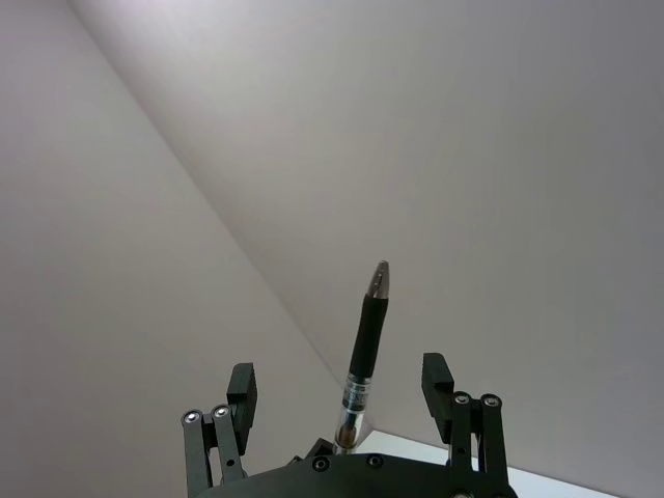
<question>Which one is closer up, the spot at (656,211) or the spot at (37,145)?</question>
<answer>the spot at (656,211)</answer>
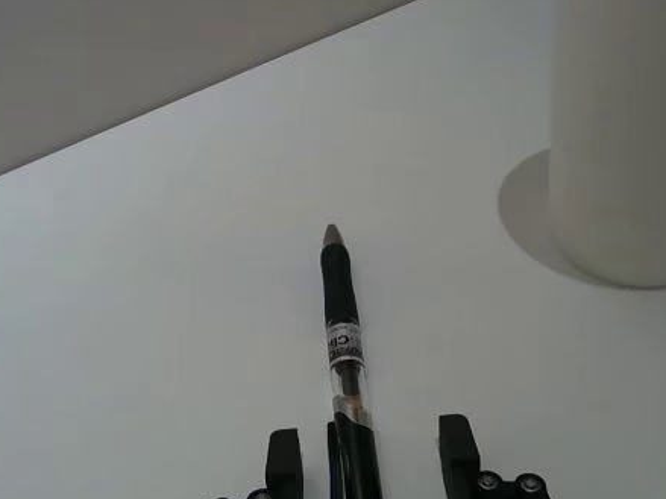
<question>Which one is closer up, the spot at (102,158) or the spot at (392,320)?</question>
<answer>the spot at (392,320)</answer>
